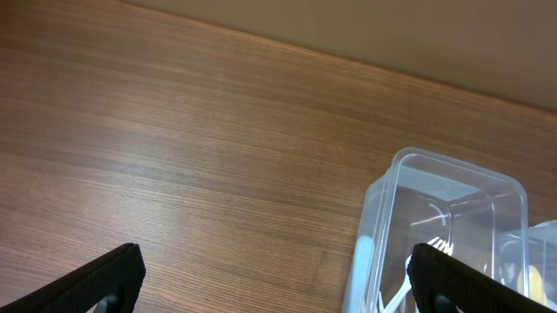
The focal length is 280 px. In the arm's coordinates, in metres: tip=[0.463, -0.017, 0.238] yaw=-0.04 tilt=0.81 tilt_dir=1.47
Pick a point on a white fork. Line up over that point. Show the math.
White fork: pixel (399, 296)
Spot straight below the gripper: (263, 260)
Offset right in the picture ≈ 0.157 m
Offset up in the picture ≈ -0.039 m
Picture right, in the arm's axes = (cos(yaw), sin(yaw)) = (cos(-0.04), sin(-0.04)) = (0.999, -0.040)
Picture up, in the arm's axes = (-sin(yaw), cos(yaw)) = (0.040, 0.999)
Move = offset right × picture right + offset up × picture up = 0.157 × (0.999, -0.040) + (-0.039) × (0.040, 0.999) = (0.155, -0.045) m
New position = tip + move = (0.463, -0.017) + (0.155, -0.045) = (0.618, -0.062) m
Length of the move = √(0.155² + (-0.045)²) = 0.161 m
Lined up already (within 0.02 m)? 0.161 ≥ 0.02, so no
